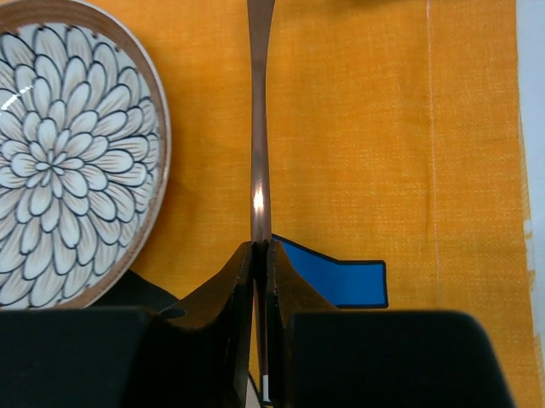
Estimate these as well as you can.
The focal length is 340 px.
Of the surface at x=498, y=182 and the surface at x=280, y=304, the one farther from the camera is the surface at x=498, y=182.
Between the surface at x=364, y=92 and the surface at x=249, y=140, the distance is 7 cm.
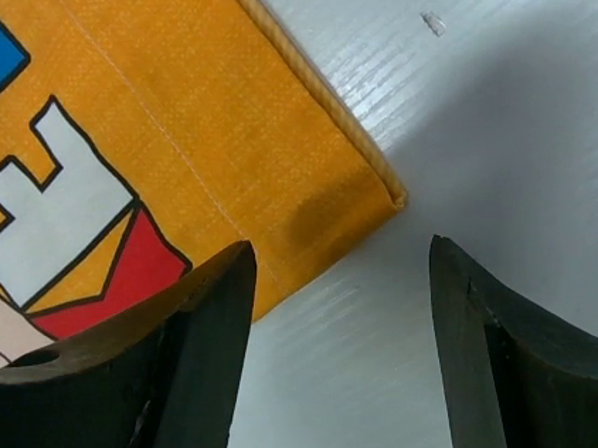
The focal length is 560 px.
Of the surface at x=286, y=316 and the surface at x=84, y=441, the one farther from the camera is the surface at x=286, y=316.
Between the surface at x=336, y=403 and the surface at x=539, y=92, the distance is 11 cm.
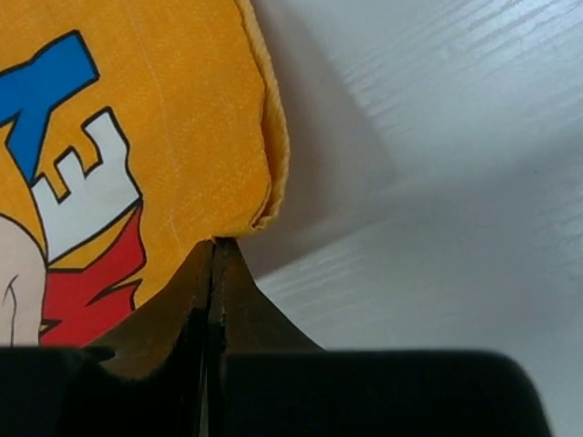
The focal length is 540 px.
Of the surface at x=183, y=294 and the surface at x=219, y=89, the one farther from the camera is the surface at x=219, y=89.
Between the surface at x=391, y=308 and the surface at x=219, y=89, the distance is 10 cm.
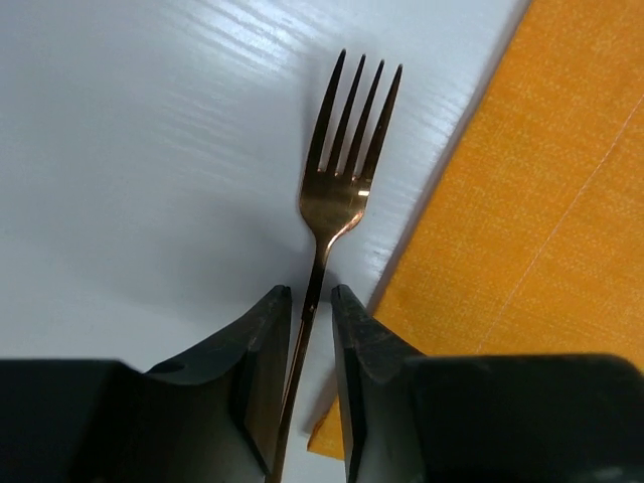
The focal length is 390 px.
Of the surface at x=247, y=333 and the surface at x=548, y=462, the one farther from the camera is the surface at x=247, y=333.
Between the surface at x=104, y=137 and the surface at x=548, y=462, the distance is 14 cm.
